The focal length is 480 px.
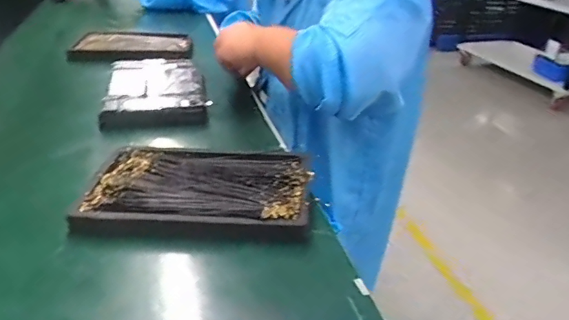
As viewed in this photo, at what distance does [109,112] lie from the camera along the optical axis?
0.69m

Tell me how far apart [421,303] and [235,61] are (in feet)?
3.23

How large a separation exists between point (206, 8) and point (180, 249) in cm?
105.2

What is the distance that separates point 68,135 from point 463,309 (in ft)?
3.83

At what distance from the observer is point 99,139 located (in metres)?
0.70

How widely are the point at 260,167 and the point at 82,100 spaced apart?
42.4 cm

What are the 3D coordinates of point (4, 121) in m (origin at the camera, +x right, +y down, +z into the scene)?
(-0.490, -0.068, 0.833)

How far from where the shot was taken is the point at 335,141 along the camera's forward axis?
72.0 cm

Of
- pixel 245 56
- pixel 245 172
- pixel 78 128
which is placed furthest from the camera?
pixel 78 128

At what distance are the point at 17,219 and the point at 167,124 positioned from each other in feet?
0.82

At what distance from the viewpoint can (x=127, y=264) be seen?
44.0cm

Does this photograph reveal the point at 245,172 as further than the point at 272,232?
Yes

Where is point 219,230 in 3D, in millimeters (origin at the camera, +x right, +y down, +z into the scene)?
(-65, 70, 474)

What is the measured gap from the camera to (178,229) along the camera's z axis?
1.563ft

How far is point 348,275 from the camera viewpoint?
0.44 meters

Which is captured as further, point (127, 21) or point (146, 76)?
point (127, 21)

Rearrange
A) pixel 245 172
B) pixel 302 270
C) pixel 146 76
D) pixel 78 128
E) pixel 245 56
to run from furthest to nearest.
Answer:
1. pixel 146 76
2. pixel 78 128
3. pixel 245 56
4. pixel 245 172
5. pixel 302 270

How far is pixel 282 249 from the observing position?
1.516ft

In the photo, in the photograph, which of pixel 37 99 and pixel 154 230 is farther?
pixel 37 99

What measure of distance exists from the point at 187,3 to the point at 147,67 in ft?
1.82

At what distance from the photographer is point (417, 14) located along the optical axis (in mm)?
645

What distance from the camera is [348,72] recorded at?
0.57 meters

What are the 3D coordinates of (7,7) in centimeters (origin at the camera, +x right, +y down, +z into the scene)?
(-131.3, -72.2, 225.6)
